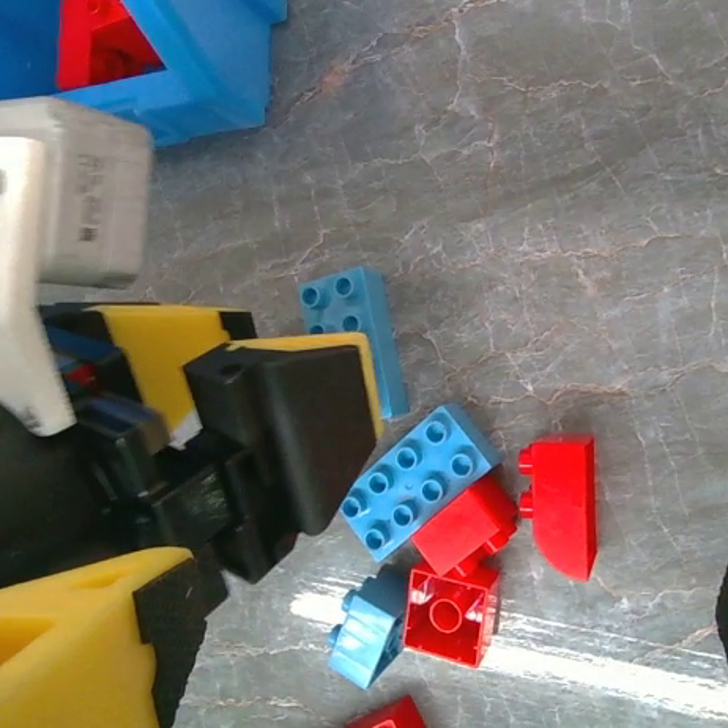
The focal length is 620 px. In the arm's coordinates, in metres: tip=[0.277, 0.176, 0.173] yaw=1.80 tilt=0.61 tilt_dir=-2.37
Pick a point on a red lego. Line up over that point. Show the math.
Red lego: pixel (561, 503)
Where the gripper would land: (582, 465)
Error right in the image ~ -0.007 m
Error up in the image ~ -0.014 m
Image right, in the arm's axes = (cos(yaw), sin(yaw)) = (cos(1.80), sin(1.80)) = (-0.227, 0.974)
Image up, in the arm's axes = (-sin(yaw), cos(yaw)) = (-0.974, -0.227)
Move = error right * image right + error up * image up = -0.007 * (-0.227, 0.974) + (-0.014) * (-0.974, -0.227) = (0.015, -0.004) m
New position = tip + move = (0.277, 0.176) + (0.015, -0.004) = (0.292, 0.172) m
Length of the move = sqrt(0.015**2 + (-0.004)**2) = 0.016 m
Already lined up (within 0.02 m)? 0.016 < 0.02, so yes
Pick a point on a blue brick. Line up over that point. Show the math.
Blue brick: pixel (445, 453)
Where the gripper would land: (582, 465)
Error right in the image ~ -0.054 m
Error up in the image ~ 0.001 m
Image right, in the arm's axes = (cos(yaw), sin(yaw)) = (cos(1.80), sin(1.80)) = (-0.227, 0.974)
Image up, in the arm's axes = (-sin(yaw), cos(yaw)) = (-0.974, -0.227)
Move = error right * image right + error up * image up = -0.054 * (-0.227, 0.974) + 0.001 * (-0.974, -0.227) = (0.011, -0.053) m
New position = tip + move = (0.277, 0.176) + (0.011, -0.053) = (0.288, 0.123) m
Length of the move = sqrt(0.011**2 + (-0.053)**2) = 0.054 m
Already lined up (within 0.02 m)? 0.054 >= 0.02, so no
